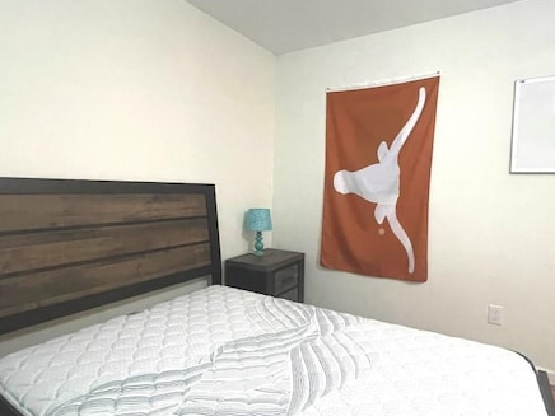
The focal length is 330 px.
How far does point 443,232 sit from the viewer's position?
2318mm

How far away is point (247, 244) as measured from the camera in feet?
9.45

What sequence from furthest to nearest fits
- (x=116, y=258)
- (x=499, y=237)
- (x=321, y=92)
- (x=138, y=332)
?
(x=321, y=92) > (x=499, y=237) > (x=116, y=258) > (x=138, y=332)

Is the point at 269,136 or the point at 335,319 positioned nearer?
the point at 335,319

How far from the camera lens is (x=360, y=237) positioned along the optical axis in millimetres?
2617

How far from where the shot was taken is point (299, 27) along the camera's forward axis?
249 cm

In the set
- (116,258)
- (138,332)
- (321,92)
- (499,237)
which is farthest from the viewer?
(321,92)

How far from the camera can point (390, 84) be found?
246 cm

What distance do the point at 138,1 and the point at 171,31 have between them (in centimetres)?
24

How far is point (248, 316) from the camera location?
66.5 inches

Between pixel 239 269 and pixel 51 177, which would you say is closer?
pixel 51 177

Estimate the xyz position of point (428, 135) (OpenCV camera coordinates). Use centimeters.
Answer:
(107, -51, 232)

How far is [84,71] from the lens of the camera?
1.74m

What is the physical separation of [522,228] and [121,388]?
231 centimetres

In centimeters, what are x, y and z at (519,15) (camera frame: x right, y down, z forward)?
(151, -120, 201)

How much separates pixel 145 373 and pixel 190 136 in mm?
1553

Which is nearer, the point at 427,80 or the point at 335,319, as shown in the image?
the point at 335,319

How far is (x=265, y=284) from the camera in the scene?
2.39 metres

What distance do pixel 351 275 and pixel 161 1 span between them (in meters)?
2.32

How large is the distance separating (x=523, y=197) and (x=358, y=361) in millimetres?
1630

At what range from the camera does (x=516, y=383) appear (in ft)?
3.55

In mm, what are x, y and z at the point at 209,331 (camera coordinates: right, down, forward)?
(-301, 554, 1515)

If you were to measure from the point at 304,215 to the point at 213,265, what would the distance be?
965mm
